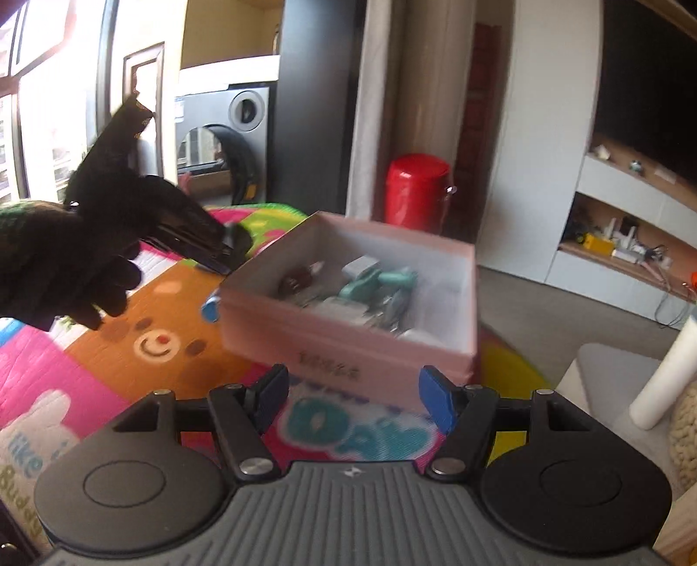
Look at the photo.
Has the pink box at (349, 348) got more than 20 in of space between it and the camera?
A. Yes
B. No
B. No
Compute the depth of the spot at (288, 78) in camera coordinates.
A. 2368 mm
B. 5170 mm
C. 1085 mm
C. 1085 mm
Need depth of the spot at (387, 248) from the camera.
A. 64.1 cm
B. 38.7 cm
B. 38.7 cm
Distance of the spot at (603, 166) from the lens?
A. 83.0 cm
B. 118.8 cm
B. 118.8 cm
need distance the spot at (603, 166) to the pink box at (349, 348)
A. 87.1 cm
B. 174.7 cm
B. 174.7 cm
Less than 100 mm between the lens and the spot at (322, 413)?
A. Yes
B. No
B. No
